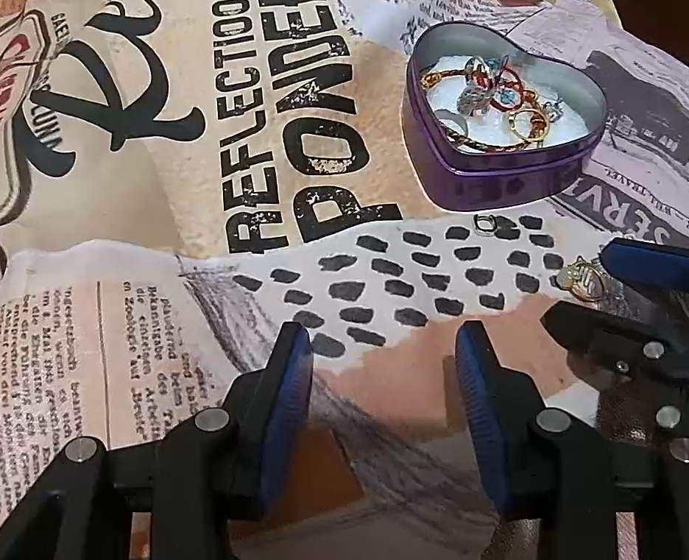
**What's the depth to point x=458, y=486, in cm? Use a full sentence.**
The camera sees point x=458, y=486 at a depth of 11.6 cm.

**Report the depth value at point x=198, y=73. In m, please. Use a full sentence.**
Point x=198, y=73 is at a depth of 0.209 m.

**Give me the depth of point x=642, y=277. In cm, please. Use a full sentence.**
Along the camera's viewing axis, point x=642, y=277 is 16.3 cm out.

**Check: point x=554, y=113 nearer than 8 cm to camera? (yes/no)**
No

